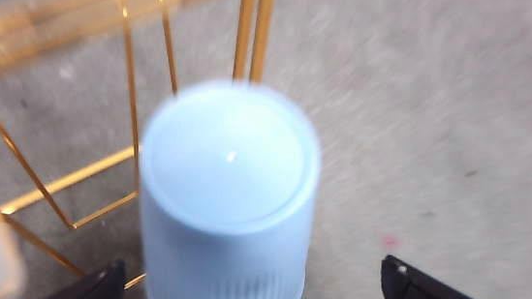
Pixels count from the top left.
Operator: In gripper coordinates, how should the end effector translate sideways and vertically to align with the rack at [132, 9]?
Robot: 4.3 centimeters left; 7.5 centimeters up
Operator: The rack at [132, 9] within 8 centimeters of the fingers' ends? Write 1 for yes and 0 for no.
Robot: 0
